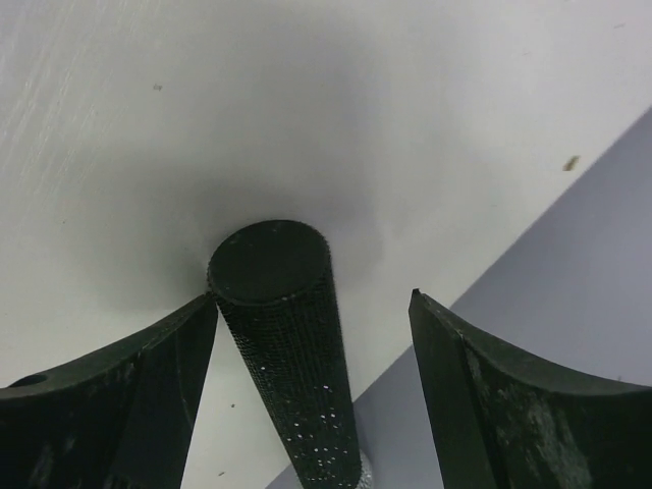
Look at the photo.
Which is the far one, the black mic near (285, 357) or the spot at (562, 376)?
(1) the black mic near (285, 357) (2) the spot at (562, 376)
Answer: (1)
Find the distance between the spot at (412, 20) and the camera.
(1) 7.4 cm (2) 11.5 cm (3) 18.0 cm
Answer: (2)
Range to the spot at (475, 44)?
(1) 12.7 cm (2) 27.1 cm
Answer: (1)
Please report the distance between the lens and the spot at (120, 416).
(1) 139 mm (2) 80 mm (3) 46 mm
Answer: (2)
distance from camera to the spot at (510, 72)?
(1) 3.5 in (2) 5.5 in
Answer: (2)
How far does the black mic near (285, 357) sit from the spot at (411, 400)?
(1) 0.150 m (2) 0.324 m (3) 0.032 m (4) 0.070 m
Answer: (1)
